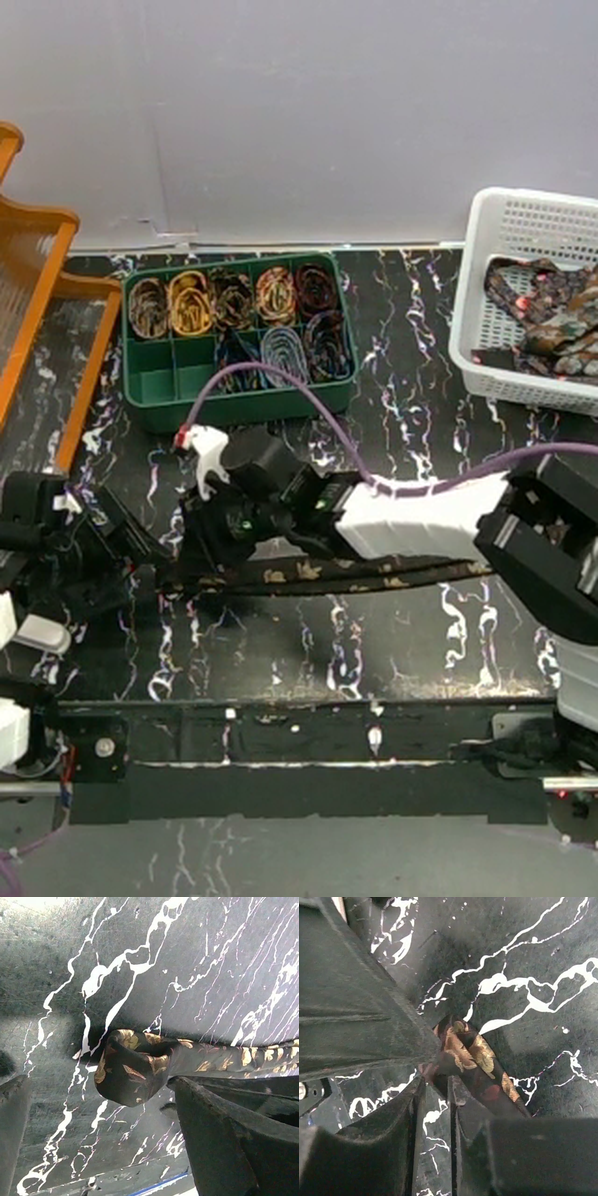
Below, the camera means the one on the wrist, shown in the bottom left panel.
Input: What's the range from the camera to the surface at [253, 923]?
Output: 233 mm
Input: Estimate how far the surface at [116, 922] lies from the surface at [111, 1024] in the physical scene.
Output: 64 mm
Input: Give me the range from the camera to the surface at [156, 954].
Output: 176 mm
